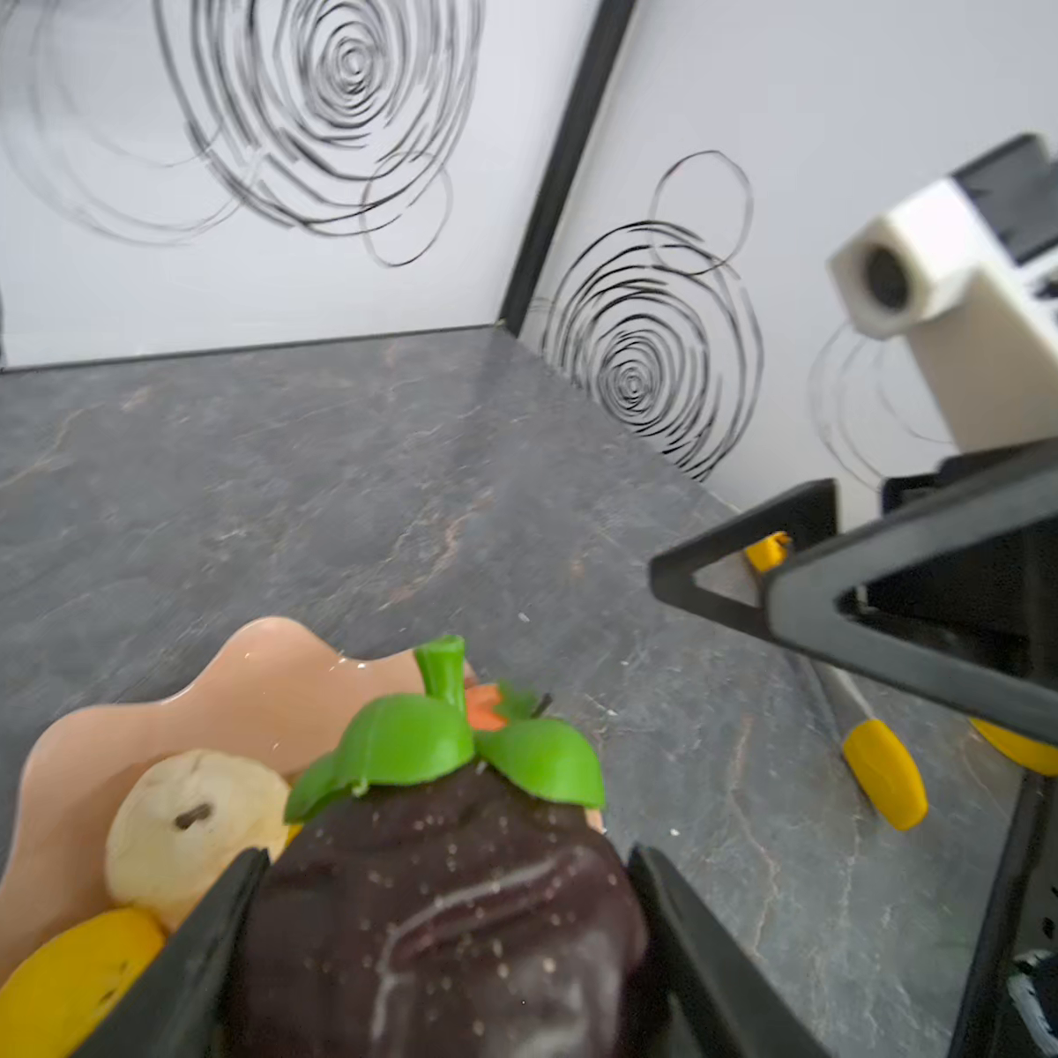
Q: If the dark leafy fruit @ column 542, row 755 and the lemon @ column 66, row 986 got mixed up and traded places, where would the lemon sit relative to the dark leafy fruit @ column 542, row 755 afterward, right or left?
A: right
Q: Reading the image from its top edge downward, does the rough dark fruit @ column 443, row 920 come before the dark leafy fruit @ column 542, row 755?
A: no
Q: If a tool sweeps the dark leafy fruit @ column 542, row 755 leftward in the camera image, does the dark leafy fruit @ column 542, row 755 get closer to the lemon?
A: yes
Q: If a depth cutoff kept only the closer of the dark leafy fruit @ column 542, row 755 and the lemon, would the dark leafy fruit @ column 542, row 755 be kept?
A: yes
